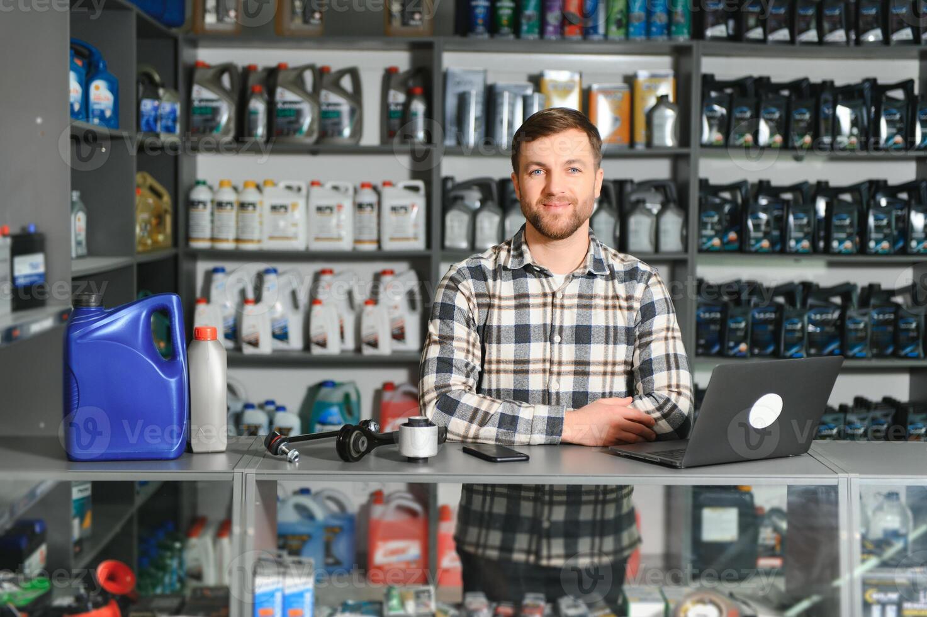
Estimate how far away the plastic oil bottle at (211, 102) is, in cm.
385.4
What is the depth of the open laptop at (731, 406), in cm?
146.7
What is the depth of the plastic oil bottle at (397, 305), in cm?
394.1
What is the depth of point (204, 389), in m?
1.50
